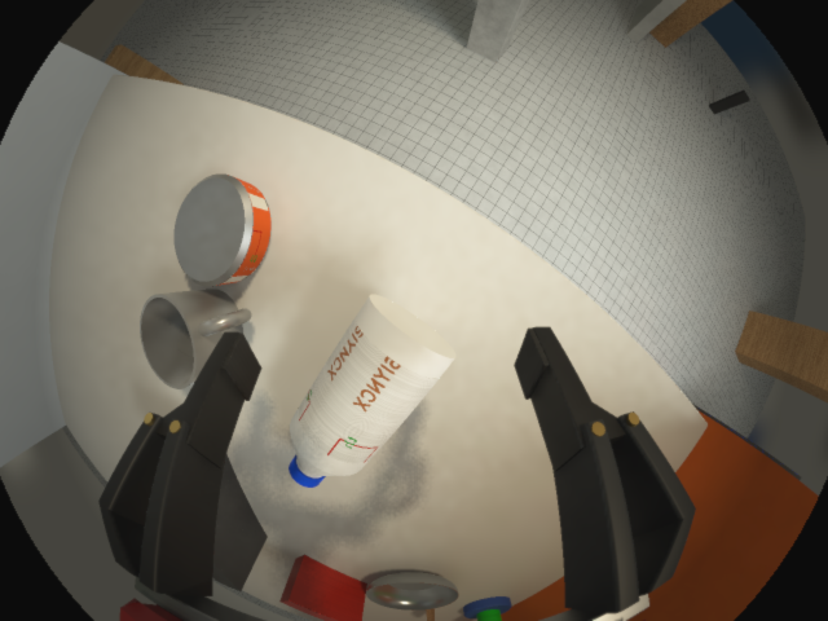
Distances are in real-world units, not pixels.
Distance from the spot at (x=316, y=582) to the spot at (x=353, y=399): 34 cm
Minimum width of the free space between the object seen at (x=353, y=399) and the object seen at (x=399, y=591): 20 cm
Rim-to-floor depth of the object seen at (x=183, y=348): 6 cm
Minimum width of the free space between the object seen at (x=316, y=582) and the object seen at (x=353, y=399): 22 cm
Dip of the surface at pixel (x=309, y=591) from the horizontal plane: 90°
